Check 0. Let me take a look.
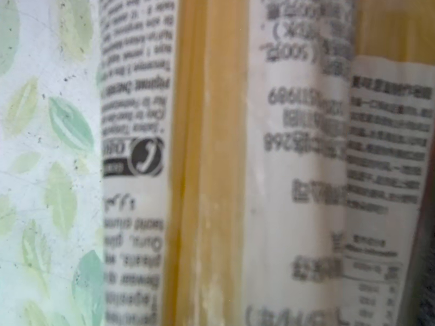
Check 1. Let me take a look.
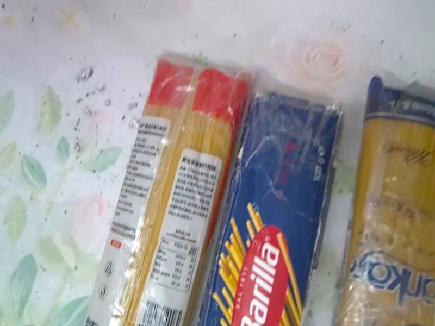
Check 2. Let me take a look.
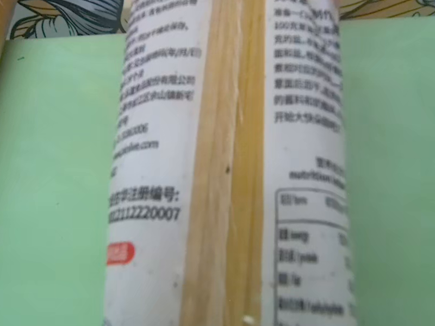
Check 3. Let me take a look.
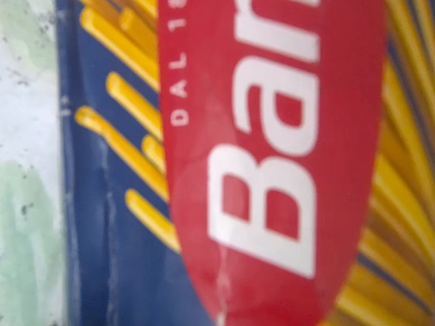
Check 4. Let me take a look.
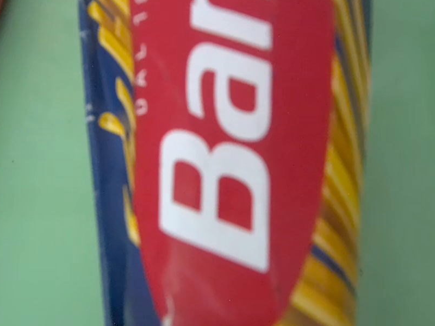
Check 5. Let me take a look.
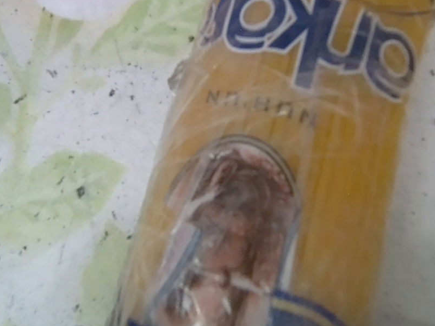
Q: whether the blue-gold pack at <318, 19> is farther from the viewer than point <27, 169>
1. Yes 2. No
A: 2.
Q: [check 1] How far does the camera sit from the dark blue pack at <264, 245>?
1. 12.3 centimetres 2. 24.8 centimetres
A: 2.
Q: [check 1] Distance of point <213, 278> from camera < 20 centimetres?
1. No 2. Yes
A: 1.
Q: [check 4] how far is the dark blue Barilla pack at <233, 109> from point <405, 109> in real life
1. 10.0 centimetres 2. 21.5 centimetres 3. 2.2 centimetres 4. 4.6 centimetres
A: 1.
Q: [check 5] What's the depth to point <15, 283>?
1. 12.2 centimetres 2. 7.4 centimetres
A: 1.
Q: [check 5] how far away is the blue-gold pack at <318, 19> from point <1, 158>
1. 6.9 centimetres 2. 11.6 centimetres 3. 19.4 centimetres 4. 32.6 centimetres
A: 2.
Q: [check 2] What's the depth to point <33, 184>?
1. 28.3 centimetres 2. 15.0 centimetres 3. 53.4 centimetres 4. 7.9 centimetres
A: 2.
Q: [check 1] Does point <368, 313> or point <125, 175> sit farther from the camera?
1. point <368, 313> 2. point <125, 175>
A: 2.
